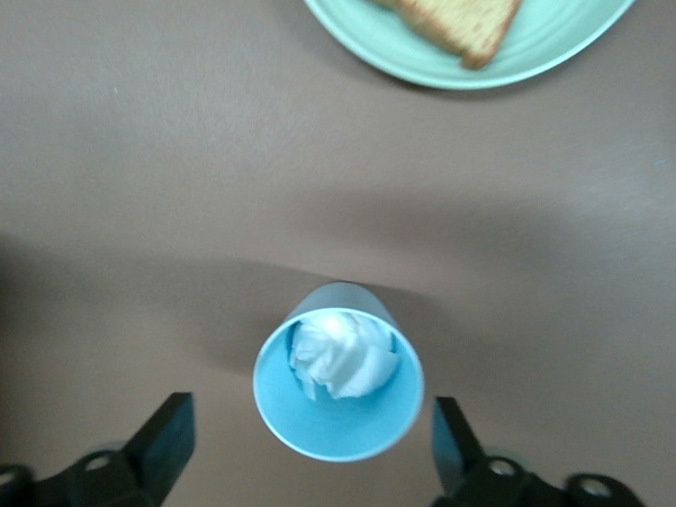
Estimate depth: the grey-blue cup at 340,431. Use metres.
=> Depth: 0.225 m.
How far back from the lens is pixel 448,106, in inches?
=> About 9.8 in.
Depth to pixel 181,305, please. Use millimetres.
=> About 277 mm.
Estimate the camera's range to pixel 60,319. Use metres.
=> Pixel 60,319 sits about 0.280 m away.
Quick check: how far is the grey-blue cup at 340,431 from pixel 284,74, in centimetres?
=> That's roughly 19.8 cm.
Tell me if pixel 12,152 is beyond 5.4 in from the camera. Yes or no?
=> yes
